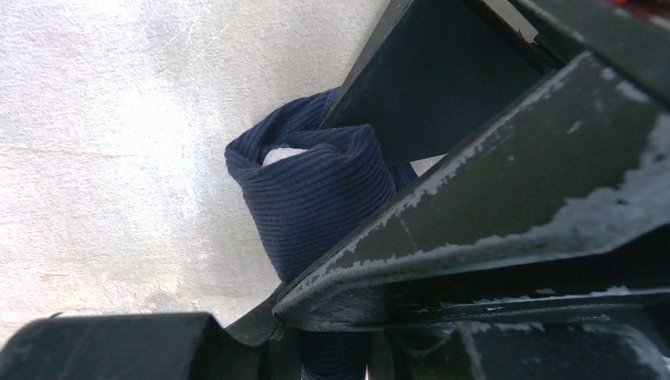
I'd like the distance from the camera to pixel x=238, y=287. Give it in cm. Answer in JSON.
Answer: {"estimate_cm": 15.1}
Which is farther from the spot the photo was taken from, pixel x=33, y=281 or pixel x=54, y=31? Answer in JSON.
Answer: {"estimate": "pixel x=33, y=281"}
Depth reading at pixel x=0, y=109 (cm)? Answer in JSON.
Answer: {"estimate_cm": 11.5}
